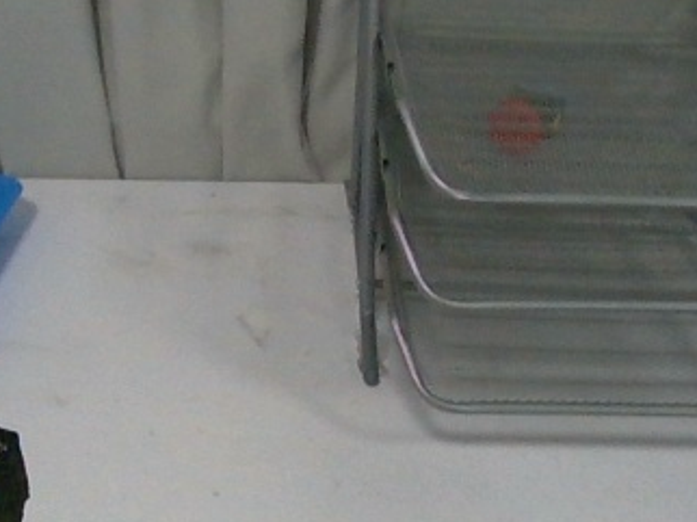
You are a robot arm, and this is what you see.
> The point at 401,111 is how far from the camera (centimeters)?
40.8 centimeters.
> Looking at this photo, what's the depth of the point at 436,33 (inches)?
26.0 inches.
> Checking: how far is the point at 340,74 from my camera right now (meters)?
0.694 meters.
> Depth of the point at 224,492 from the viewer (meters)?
0.441 meters.
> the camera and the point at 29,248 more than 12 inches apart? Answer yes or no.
Yes.
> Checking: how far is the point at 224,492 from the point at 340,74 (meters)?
0.373 meters.
